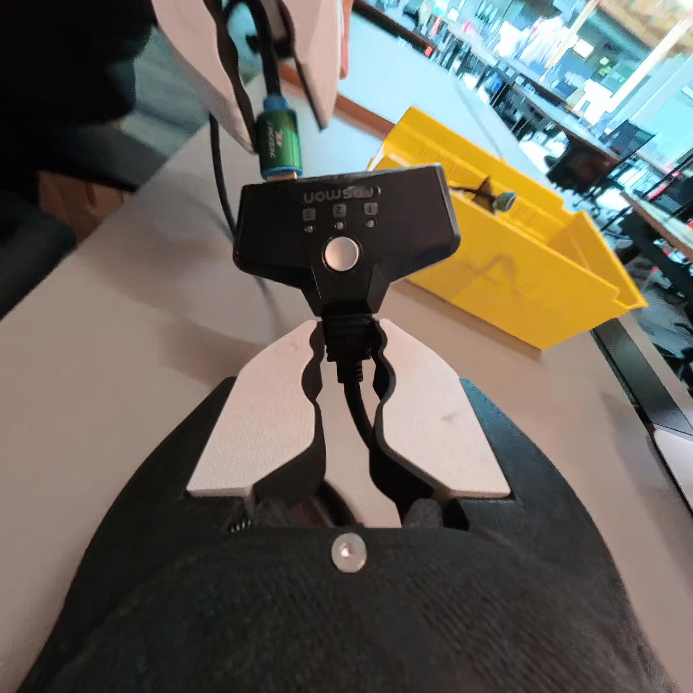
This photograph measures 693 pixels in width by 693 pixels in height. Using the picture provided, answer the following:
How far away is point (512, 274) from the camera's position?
0.952ft

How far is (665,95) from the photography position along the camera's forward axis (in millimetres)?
4406

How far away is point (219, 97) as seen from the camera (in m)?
0.126

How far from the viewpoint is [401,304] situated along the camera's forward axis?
1.008 feet

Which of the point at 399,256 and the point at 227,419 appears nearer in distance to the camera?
the point at 227,419

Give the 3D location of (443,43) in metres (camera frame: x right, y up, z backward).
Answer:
(1.447, 4.521, -4.422)

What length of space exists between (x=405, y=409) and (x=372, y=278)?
0.209ft

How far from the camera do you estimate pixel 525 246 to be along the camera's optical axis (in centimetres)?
26.5

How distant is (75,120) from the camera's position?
0.839 ft

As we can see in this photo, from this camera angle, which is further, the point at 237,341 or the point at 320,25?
the point at 237,341

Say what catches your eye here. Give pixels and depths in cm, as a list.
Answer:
- round silver button (341, 253): 12.7 cm
- yellow bin (513, 264): 28.2 cm
- pale bench (107, 334): 18.0 cm
- black HDMI switch (345, 225): 12.6 cm

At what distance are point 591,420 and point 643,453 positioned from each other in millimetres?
70

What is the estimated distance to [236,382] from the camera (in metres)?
0.092

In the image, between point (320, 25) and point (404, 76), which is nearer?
point (320, 25)

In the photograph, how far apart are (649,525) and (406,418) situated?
341 mm

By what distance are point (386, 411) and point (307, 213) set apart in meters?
0.092

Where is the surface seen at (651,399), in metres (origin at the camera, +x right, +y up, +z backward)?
(0.406, -0.070, -0.398)

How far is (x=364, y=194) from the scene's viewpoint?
0.126 meters
